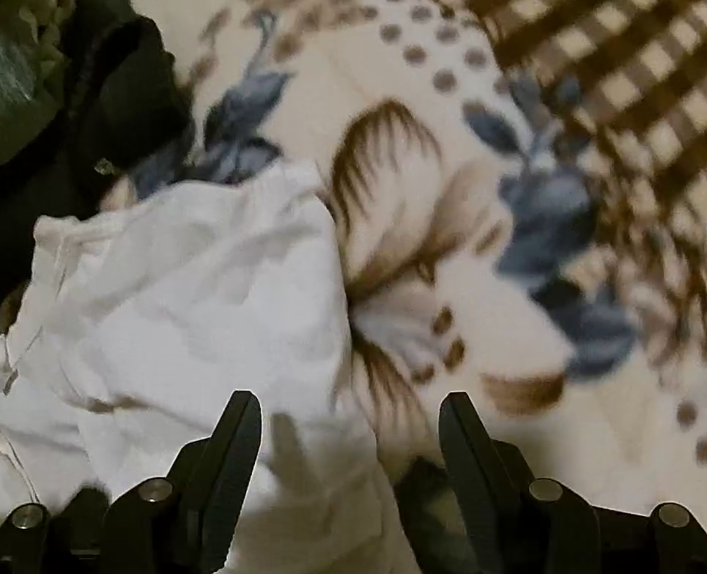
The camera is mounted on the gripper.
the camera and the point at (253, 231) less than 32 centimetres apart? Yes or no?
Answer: Yes.
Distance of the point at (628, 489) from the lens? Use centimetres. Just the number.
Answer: 14.5
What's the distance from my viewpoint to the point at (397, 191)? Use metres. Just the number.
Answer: 0.192
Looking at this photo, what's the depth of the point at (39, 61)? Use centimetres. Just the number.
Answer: 17.3
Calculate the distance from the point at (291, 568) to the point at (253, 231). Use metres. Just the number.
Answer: 0.136
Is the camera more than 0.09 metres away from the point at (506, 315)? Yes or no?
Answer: Yes.
